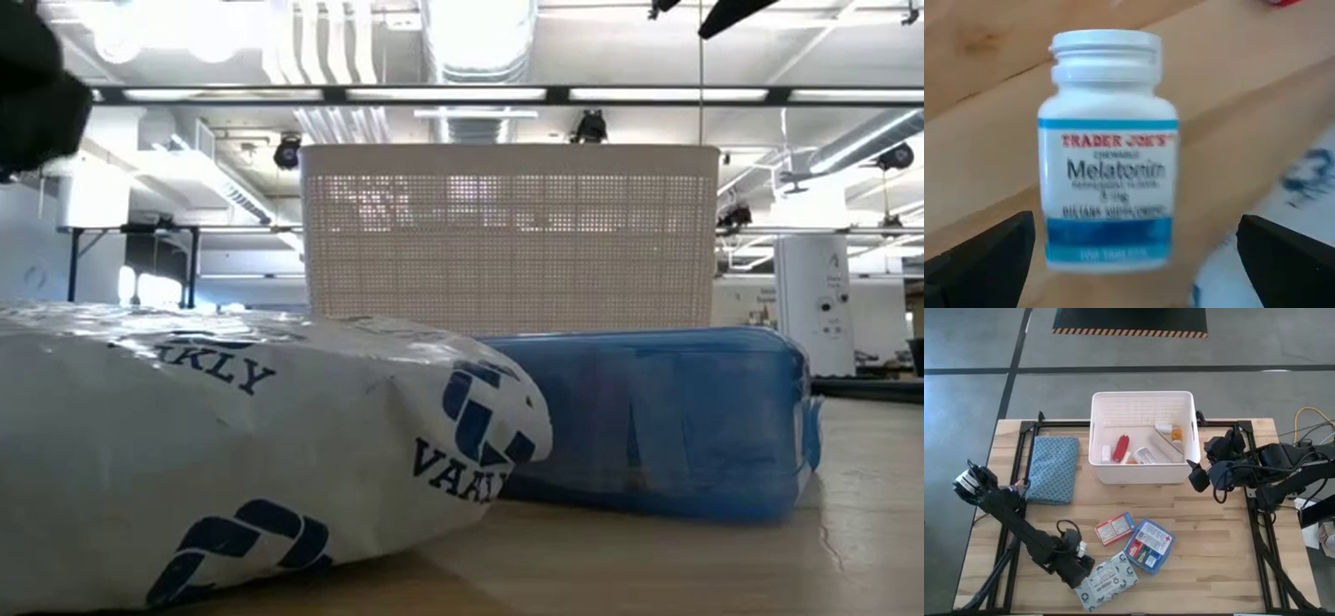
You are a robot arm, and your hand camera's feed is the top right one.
How long is the small white pill bottle at pixel <1108, 149>, as best you can tell?
[1] 8 cm [2] 4 cm
Answer: 1
6 cm wide hole, the small white pill bottle at pixel <1108, 149> pass or not
[1] No [2] Yes
Answer: 2
